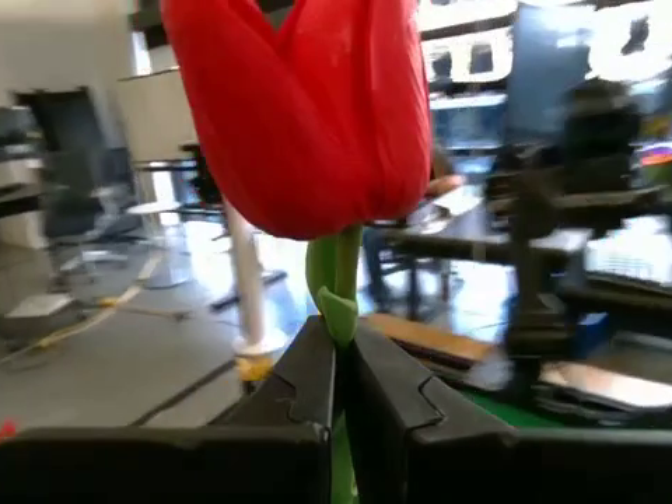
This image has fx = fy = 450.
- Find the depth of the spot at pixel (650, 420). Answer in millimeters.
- around 636 mm
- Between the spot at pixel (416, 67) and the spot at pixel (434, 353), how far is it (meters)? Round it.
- around 0.79 m
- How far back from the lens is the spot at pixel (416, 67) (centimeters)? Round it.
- around 9 cm
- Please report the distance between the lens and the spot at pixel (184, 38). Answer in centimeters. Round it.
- around 8 cm
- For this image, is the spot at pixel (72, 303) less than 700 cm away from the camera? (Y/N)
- Y
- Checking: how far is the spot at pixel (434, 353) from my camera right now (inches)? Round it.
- around 33 in
